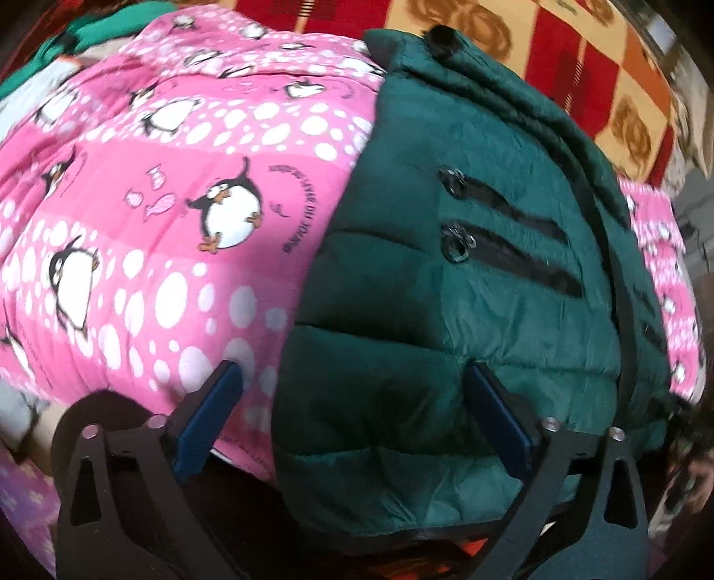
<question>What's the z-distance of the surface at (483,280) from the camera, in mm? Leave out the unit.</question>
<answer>113</answer>
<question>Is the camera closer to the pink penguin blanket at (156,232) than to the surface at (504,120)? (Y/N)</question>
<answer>Y</answer>
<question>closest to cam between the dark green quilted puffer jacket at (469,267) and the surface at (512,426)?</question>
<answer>surface at (512,426)</answer>
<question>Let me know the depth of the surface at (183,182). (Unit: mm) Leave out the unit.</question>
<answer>126</answer>
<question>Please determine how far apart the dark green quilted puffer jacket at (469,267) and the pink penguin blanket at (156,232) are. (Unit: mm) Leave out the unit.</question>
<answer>155</answer>
